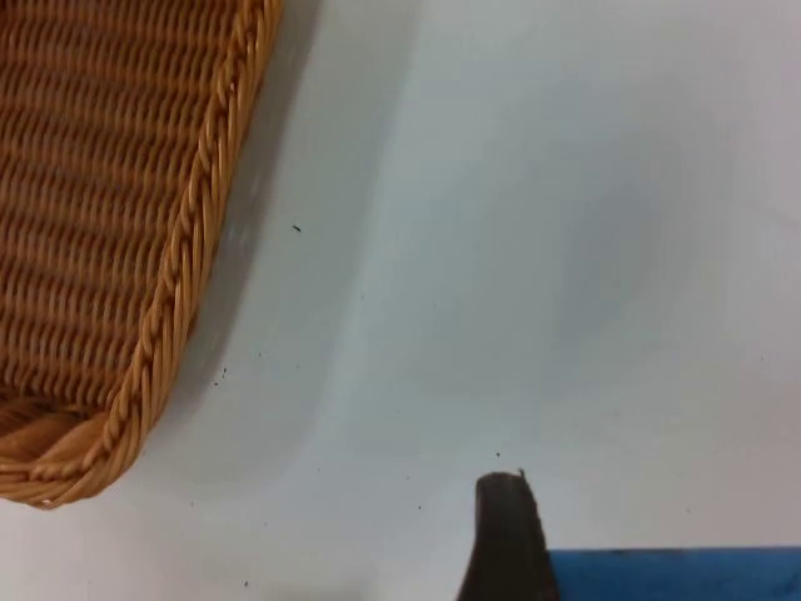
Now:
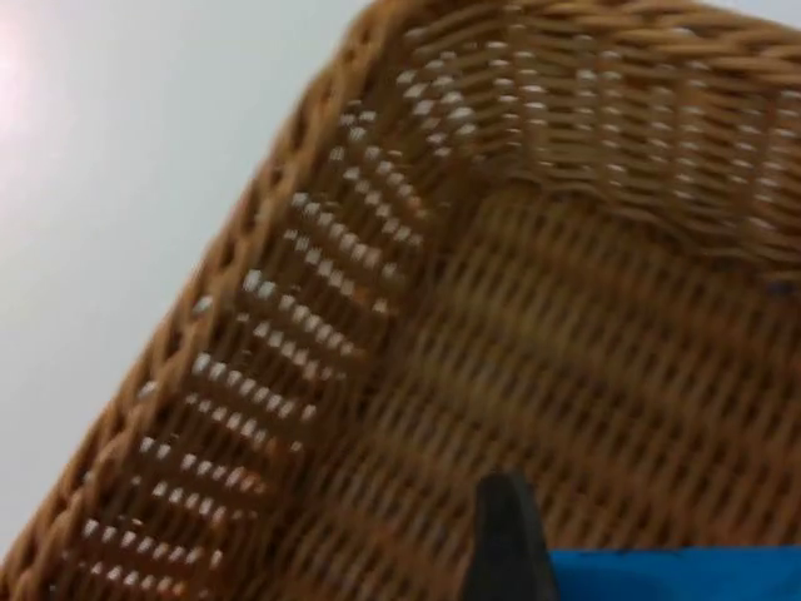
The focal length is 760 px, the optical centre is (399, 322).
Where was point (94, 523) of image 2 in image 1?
out of view
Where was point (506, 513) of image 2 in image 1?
on the gripper
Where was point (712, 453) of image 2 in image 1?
[173, 50]
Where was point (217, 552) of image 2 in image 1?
out of view
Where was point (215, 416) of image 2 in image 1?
out of view
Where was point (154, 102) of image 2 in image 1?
out of view
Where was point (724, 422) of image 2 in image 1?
[177, 34]
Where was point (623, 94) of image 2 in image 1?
out of view
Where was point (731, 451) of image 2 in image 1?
[181, 46]
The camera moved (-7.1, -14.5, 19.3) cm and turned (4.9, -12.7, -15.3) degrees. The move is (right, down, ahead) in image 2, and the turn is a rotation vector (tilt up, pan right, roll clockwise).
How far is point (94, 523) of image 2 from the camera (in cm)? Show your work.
In image 1: out of view, so can't triangulate
Depth ≈ 18.6 cm
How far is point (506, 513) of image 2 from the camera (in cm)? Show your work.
In image 1: it moves with the camera, so can't triangulate
Depth ≈ 10.1 cm
